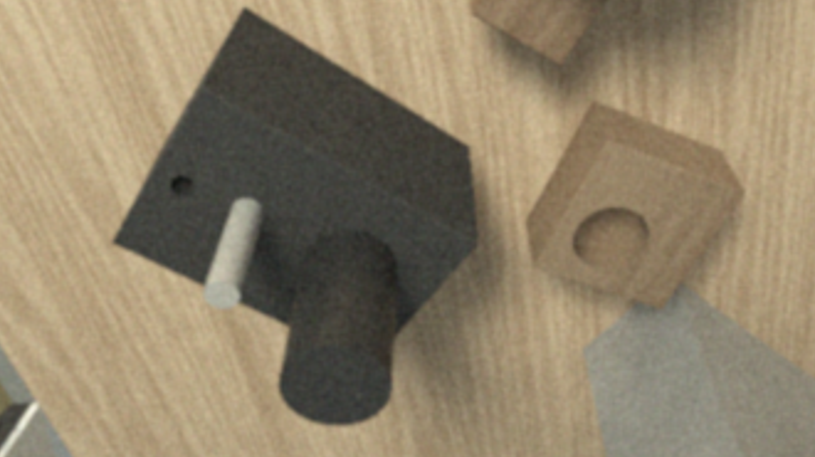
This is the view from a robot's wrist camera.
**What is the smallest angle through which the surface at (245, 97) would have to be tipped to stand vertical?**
1 deg

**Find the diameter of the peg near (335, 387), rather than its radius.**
34 mm

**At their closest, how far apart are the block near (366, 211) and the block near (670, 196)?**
39 mm

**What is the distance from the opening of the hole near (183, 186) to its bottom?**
9 mm

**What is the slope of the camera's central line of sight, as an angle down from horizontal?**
55 deg

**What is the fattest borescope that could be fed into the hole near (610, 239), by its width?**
32 mm

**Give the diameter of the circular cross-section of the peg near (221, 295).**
10 mm

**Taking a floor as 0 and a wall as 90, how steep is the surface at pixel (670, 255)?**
0 deg

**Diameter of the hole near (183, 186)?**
8 mm

